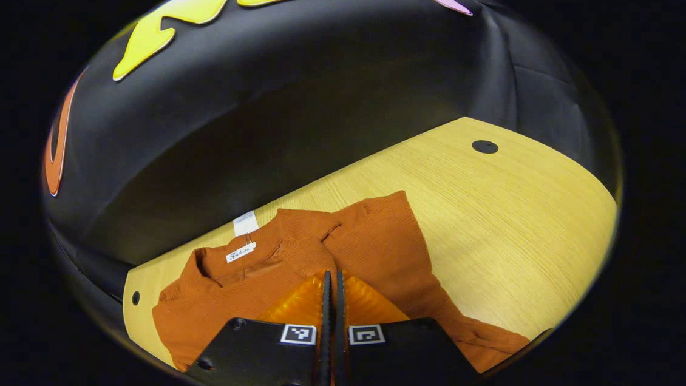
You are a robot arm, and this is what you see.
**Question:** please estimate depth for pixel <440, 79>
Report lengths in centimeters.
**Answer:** Approx. 29.3 cm

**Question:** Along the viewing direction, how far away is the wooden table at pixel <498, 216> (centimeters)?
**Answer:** Approx. 17.0 cm

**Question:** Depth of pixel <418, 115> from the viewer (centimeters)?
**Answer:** Approx. 33.5 cm

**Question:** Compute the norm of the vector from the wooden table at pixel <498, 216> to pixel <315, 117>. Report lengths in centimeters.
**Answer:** Approx. 28.1 cm

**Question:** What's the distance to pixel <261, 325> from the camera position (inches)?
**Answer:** Approx. 2.4 in

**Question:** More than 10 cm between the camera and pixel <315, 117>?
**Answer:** Yes

